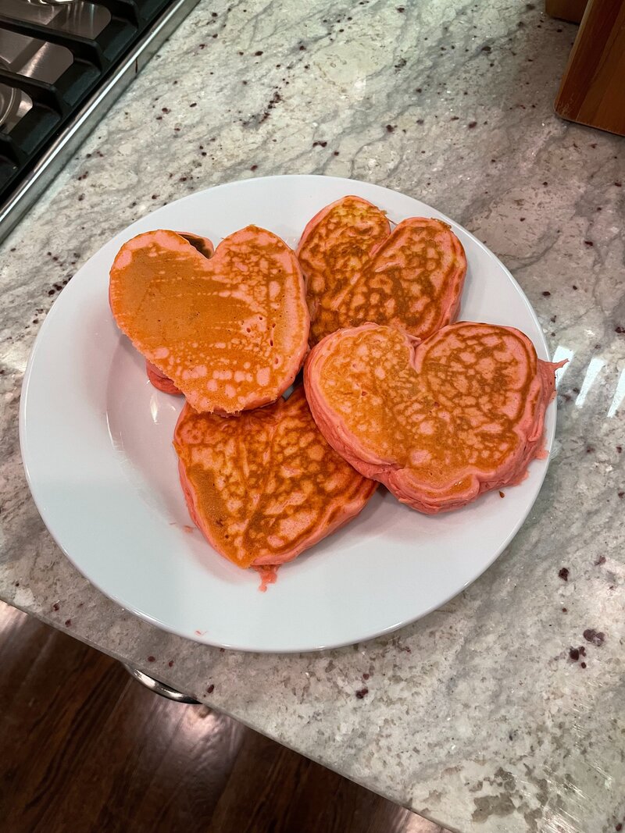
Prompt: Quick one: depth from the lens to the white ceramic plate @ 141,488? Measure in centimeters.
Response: 52.8cm

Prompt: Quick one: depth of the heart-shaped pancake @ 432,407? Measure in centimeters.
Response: 51.1cm

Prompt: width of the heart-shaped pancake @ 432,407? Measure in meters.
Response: 0.120m

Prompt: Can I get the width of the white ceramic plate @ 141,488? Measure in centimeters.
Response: 25.4cm

